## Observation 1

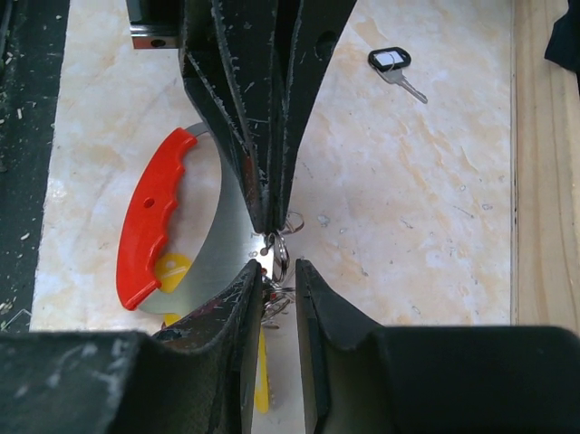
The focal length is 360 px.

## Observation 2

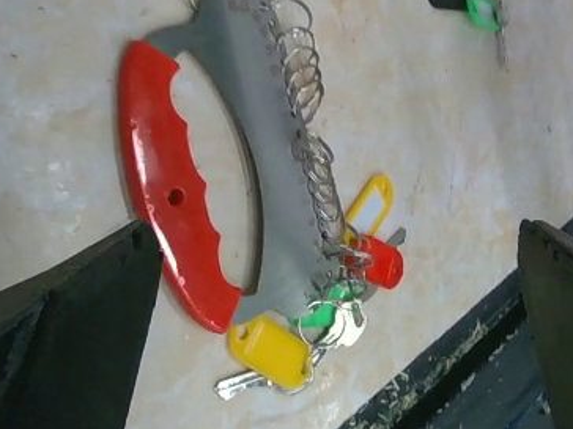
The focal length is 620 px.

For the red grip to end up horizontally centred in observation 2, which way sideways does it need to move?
right

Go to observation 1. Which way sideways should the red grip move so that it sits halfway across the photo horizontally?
right

